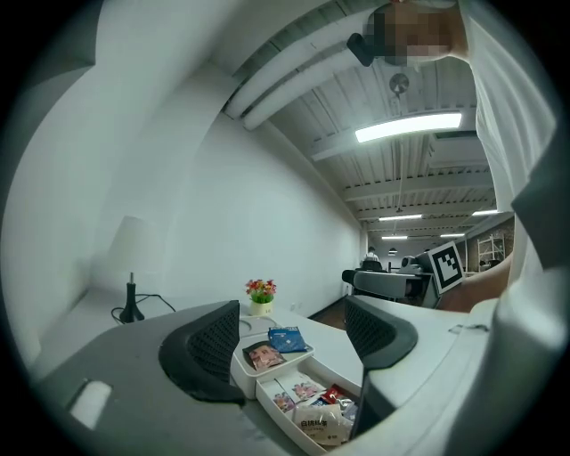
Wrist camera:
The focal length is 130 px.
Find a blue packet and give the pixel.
(287, 337)
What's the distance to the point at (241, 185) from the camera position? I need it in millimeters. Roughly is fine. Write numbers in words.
One thousand two hundred ten millimetres.
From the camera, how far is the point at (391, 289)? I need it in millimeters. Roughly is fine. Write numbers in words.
One hundred fifty millimetres.
